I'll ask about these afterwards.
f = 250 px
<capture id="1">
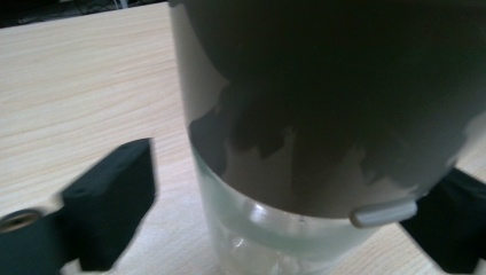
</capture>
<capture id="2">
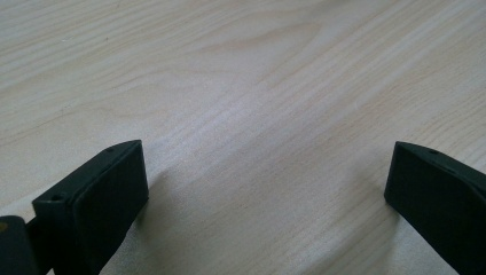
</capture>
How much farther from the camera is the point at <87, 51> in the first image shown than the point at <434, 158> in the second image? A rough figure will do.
231 mm.

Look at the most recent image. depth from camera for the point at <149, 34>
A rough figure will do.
139 mm.

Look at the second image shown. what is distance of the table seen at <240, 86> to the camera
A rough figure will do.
123 mm.

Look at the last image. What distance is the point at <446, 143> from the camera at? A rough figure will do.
109 mm.

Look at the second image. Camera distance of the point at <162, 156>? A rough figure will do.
107 mm.

